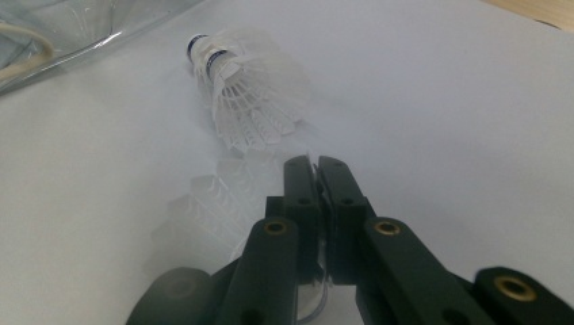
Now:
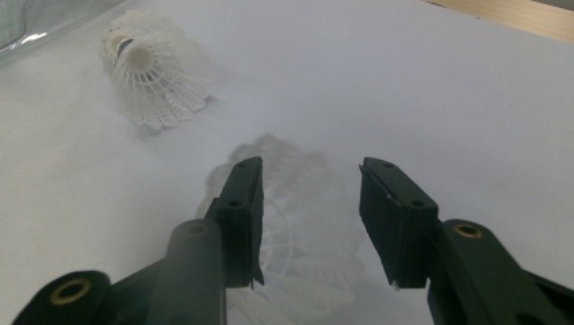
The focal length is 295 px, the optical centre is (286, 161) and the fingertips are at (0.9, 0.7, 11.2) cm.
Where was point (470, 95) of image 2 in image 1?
out of view
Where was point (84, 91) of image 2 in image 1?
[166, 99]
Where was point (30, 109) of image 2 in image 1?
[112, 114]
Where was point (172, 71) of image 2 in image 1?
[260, 87]
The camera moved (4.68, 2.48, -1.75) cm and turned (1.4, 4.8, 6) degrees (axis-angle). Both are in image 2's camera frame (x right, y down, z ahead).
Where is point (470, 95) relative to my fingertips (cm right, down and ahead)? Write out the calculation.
Same point in image 1: out of view, so can't triangulate
Depth by eye ≈ 21.3 cm
Right of the camera = (x − centre x) × depth ÷ focal length = (470 − 286) × 21.3 ÷ 295 = 13.3 cm
Down from the camera = (y − centre y) × depth ÷ focal length = (95 − 161) × 21.3 ÷ 295 = -4.8 cm
From the fingertips = (right, down, depth) − fingertips = (13.3, -4.8, 21.3) − (0.9, 0.7, 11.2) = (12.4, -5.5, 10.1) cm
Would closing now pinch that exact spot? no
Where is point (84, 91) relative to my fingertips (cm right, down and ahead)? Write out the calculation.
Same point in image 1: (166, 99)
Lens distortion: small
With the camera's turn undone = (166, 99) rotated by (-1.4, -4.8, -6) degrees = (131, 119)
Disparity in x = 131 − 84 = 47 px
Pixels from centre = 131 − 286 = -155 px
Depth = (focal length × move right − pixels from centre × move ahead) ÷ disparity = (295 × 4.68 − (-155) × (-1.75)) ÷ 47 = (1380.6 − 271.25) ÷ 47 = 1109.35 ÷ 47 = 23.6 cm
Right of the camera ≈ -16.3 cm
Down from the camera ≈ -5.7 cm
From the fingertips = (right, down, depth) − fingertips = (-16.3, -5.7, 23.6) − (0.9, 0.7, 11.2) = (-17.2, -6.4, 12.4) cm
Would closing now pinch that exact spot? no
